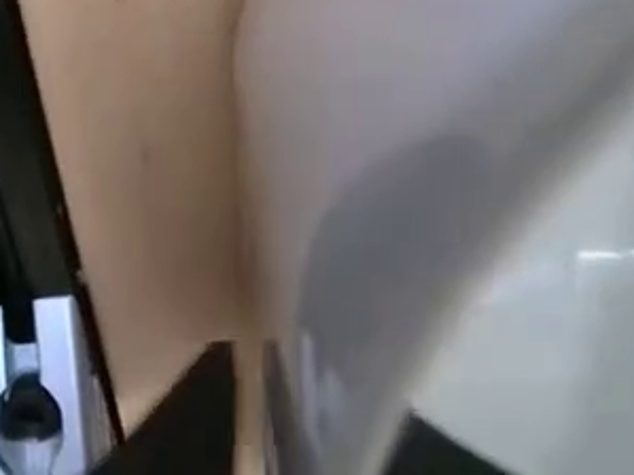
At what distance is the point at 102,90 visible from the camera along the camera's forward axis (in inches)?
3.90

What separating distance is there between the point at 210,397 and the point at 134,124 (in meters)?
0.045

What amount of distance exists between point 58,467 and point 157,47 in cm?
6.7

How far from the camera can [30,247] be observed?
10.6 centimetres

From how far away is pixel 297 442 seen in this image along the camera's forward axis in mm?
92

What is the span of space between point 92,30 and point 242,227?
4.0 centimetres

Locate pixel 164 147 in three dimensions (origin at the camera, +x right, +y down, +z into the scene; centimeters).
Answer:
(-2.4, -1.4, 10.6)

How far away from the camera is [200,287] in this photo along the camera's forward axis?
11.9 cm

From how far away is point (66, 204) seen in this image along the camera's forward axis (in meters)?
0.106

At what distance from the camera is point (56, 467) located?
104mm

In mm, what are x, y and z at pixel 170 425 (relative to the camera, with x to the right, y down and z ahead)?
(-16, 21, 74)

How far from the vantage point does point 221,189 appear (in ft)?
0.368

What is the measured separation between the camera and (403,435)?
0.075 metres

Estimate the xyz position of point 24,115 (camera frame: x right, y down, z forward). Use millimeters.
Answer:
(-43, -18, 96)

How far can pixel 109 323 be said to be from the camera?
0.387 feet
